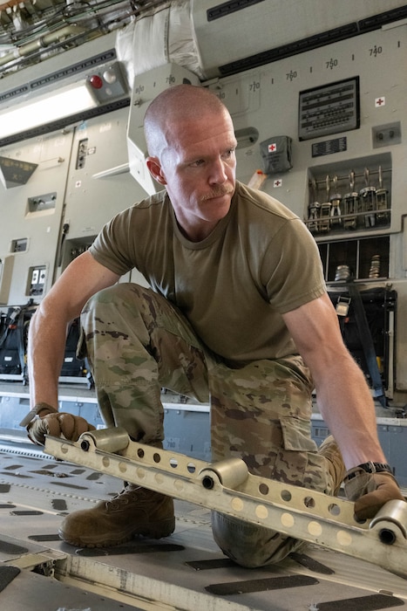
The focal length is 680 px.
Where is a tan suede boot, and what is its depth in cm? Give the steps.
Location: (120, 519)
Opposite edges: (58, 533), (172, 507)
Apparent span = √((172 − 58)² + (533 − 507)²) = 117 px
Actual span ≈ 27.8 cm
Depth = focal length × actual span ÷ apparent span = 680 × 27.8 ÷ 117 = 161.6 cm
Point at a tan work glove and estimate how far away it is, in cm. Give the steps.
Location: (54, 424)
Opposite edges: (22, 422), (94, 427)
Apparent span = √((94 − 22)² + (427 − 422)²) = 72 px
Actual span ≈ 15.2 cm
Depth = focal length × actual span ÷ apparent span = 680 × 15.2 ÷ 72 = 143.6 cm
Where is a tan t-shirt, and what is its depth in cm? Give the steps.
Location: (222, 270)
Opposite edges: (102, 229), (315, 298)
Apparent span = √((315 − 102)² + (298 − 229)²) = 224 px
Actual span ≈ 59.5 cm
Depth = focal length × actual span ÷ apparent span = 680 × 59.5 ÷ 224 = 180.6 cm
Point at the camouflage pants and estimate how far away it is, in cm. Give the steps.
Location: (235, 394)
Opposite edges: (91, 299), (329, 490)
Apparent span = √((329 − 91)² + (490 − 299)²) = 305 px
Actual span ≈ 76.8 cm
Depth = focal length × actual span ÷ apparent span = 680 × 76.8 ÷ 305 = 171.2 cm
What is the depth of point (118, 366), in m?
1.668
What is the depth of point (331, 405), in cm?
145.0
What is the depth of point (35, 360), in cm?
171.7
